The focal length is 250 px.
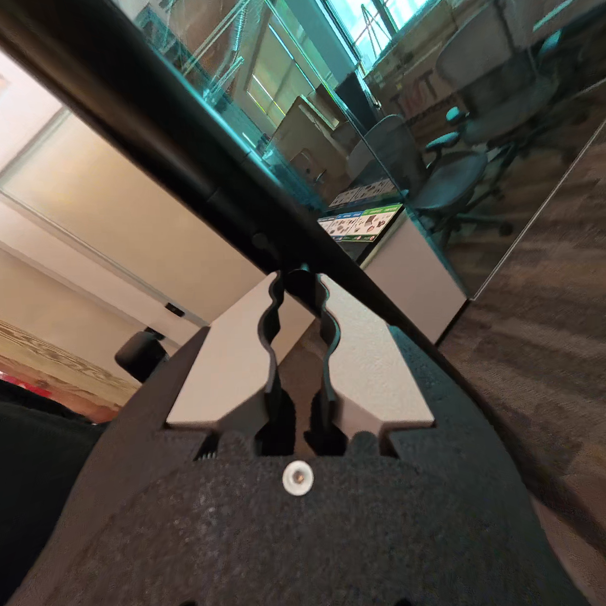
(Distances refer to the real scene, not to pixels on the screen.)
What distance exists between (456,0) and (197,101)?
380.6cm

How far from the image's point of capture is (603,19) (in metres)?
2.07

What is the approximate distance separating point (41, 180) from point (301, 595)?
2.50 metres

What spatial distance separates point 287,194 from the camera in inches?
5.74

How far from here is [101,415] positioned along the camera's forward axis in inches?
31.68

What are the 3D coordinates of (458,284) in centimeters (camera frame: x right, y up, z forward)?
(86.2, 10.2, 141.0)

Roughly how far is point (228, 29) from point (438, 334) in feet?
15.97

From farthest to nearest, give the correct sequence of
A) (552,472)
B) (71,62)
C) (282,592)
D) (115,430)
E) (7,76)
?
(7,76) → (552,472) → (71,62) → (115,430) → (282,592)

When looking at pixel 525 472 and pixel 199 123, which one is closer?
pixel 199 123

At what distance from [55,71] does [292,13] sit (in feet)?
20.04

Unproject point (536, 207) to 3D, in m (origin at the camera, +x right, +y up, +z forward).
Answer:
(1.428, 0.587, 1.558)

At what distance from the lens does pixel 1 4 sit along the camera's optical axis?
9.4 centimetres

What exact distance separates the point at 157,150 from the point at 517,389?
4.725 ft

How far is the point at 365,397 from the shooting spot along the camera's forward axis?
0.07 m

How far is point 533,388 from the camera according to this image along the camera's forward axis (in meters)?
1.04

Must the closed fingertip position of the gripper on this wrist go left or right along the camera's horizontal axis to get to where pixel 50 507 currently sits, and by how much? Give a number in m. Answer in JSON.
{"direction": "left", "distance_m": 0.211}

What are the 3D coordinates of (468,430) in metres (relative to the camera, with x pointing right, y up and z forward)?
(0.040, -0.031, 0.062)

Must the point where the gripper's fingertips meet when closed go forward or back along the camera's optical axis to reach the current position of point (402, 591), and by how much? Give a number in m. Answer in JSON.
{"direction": "back", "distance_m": 0.115}

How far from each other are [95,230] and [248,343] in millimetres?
2322

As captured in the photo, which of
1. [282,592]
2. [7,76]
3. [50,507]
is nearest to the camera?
[282,592]

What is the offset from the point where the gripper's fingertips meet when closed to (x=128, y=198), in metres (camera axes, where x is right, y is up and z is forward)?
(-1.271, 0.747, 1.705)

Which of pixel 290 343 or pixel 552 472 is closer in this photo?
pixel 552 472

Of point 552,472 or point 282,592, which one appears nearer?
point 282,592

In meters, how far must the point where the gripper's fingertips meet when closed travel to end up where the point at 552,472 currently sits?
1.26

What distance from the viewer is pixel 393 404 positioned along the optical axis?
0.221ft

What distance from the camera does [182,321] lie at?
210.6 cm

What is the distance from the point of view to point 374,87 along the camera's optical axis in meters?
3.47
